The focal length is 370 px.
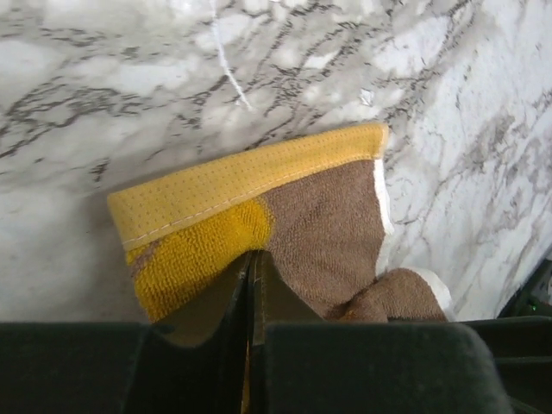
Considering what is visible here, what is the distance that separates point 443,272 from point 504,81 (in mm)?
156

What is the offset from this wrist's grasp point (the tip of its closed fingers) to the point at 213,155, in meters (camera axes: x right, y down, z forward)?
(-0.013, -0.039, -0.013)

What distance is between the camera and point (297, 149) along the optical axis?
0.148 metres

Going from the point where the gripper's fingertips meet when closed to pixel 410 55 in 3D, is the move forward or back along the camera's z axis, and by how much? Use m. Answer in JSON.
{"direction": "forward", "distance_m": 0.056}

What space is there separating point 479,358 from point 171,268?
9.0 centimetres

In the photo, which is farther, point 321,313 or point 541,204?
point 541,204

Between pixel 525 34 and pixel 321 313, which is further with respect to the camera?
pixel 525 34

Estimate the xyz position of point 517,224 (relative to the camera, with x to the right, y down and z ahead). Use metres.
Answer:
(0.247, 0.018, 0.383)

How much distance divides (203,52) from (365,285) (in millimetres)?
134

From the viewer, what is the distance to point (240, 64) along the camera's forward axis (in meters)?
0.136

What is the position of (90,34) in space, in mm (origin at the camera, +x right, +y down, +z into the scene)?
(-52, -48, 103)

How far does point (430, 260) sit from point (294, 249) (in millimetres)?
155

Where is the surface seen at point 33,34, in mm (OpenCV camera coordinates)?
(-62, -44, 95)

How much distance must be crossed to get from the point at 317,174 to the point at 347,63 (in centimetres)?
6.2

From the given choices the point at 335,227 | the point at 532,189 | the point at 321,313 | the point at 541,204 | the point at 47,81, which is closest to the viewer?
the point at 47,81

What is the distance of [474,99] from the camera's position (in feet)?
0.871

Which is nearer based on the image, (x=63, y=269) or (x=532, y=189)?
(x=63, y=269)

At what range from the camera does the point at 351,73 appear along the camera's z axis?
176 mm

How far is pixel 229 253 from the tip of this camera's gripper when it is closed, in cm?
3.0

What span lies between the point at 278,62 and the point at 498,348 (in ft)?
0.550

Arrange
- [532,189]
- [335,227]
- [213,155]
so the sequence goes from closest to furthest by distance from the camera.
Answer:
[213,155]
[335,227]
[532,189]

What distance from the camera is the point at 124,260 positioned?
0.398 ft

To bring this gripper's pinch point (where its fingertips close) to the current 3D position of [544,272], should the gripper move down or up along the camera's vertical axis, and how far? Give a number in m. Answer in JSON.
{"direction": "down", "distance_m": 0.061}

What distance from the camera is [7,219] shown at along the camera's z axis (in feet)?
0.321

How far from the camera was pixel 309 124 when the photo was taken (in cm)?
16.5

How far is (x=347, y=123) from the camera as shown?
181mm

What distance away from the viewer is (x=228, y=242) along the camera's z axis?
0.119 metres
